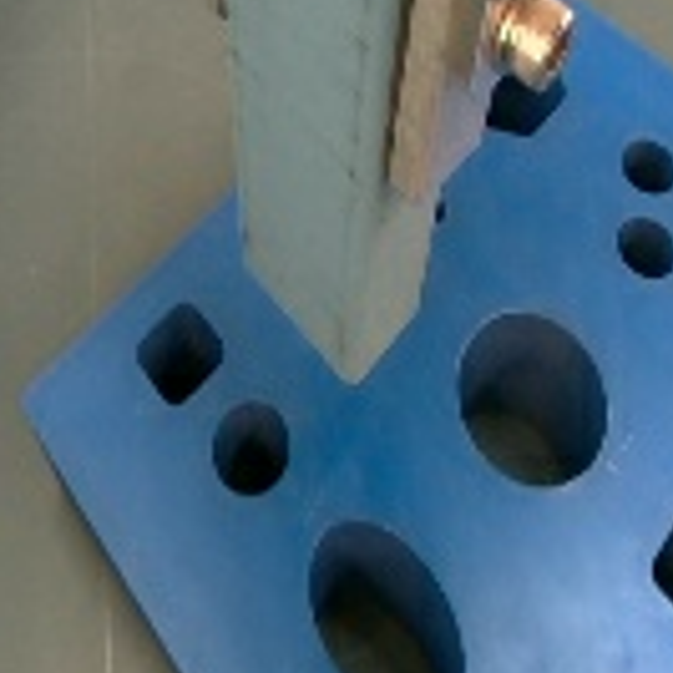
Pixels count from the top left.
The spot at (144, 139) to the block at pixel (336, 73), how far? ~239 millimeters
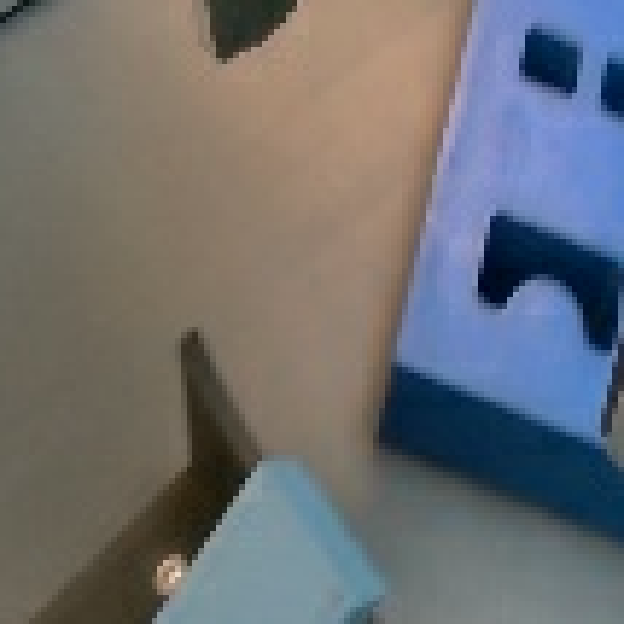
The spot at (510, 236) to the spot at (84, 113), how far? ~183 millimeters
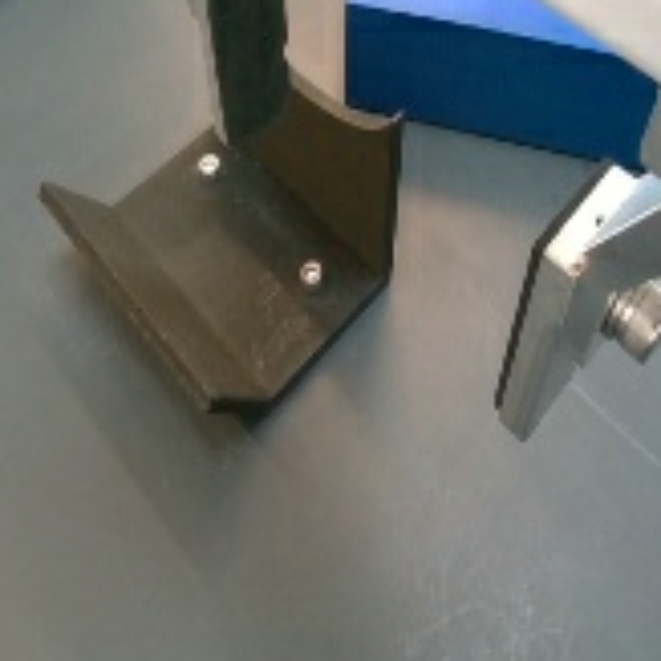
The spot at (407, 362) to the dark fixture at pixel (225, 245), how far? ~97 millimeters
